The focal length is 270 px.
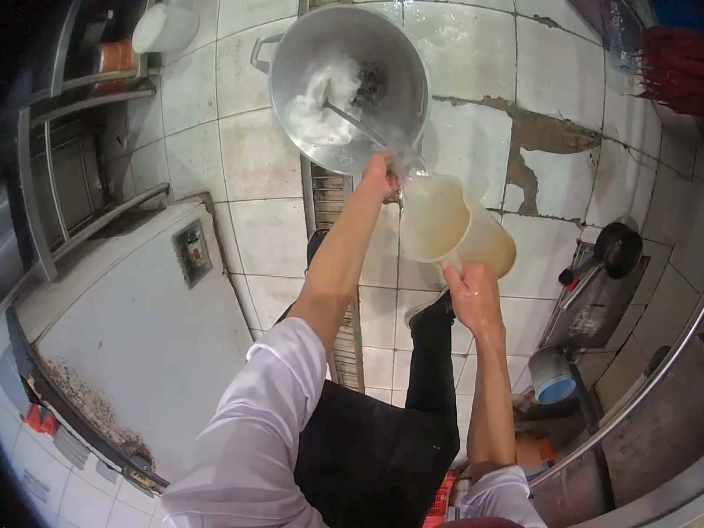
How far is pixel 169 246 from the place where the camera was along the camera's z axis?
670mm

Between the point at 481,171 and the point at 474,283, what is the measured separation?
18.22 inches

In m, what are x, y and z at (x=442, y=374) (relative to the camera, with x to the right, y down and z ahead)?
(0.222, 0.275, 0.609)

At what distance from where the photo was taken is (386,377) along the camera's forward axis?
3.762 ft

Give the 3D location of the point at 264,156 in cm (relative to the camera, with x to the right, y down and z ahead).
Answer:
(-28.4, -34.0, 78.0)

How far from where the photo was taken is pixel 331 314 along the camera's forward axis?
14.05 inches

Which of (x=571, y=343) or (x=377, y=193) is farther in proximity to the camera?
(x=571, y=343)

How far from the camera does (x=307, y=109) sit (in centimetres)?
64.8

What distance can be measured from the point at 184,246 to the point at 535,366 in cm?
137.1

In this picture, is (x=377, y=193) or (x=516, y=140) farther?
(x=516, y=140)

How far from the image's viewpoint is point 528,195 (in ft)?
2.11

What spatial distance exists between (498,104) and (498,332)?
592 mm

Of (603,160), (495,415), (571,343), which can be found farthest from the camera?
(571,343)

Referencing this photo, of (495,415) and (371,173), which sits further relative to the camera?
(371,173)

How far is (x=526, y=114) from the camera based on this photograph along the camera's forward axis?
53.1 centimetres

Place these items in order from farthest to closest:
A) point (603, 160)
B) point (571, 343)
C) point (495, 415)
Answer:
1. point (571, 343)
2. point (603, 160)
3. point (495, 415)

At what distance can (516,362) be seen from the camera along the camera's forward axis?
968 millimetres

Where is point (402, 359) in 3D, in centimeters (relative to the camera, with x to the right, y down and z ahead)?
(20.9, 40.2, 107.6)

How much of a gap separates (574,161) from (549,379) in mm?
806

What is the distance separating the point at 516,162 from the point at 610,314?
0.78m

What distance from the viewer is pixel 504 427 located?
292 mm

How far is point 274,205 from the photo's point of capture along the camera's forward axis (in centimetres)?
86.4

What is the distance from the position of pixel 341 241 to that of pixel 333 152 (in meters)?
0.40
